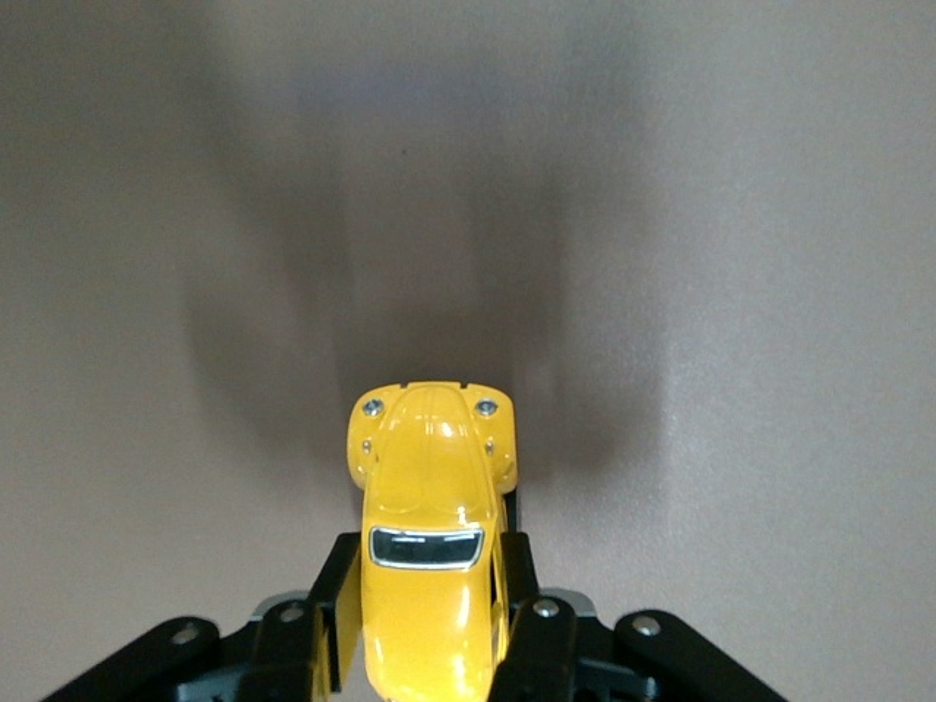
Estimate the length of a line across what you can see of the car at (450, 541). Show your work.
Actual size ≈ 3.4 cm
Edges: (361, 541), (499, 541)
Size in the image = 499 − 361 = 138 px
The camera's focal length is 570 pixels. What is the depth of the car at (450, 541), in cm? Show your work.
Depth = focal length × actual size / size in the image = 570 × 3.4 / 138 = 14.0 cm
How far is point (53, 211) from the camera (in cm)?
16.7
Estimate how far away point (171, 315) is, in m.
0.169
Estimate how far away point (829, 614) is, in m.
0.160
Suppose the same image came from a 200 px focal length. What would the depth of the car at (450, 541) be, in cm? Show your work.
Depth = focal length × actual size / size in the image = 200 × 3.4 / 138 = 4.9 cm
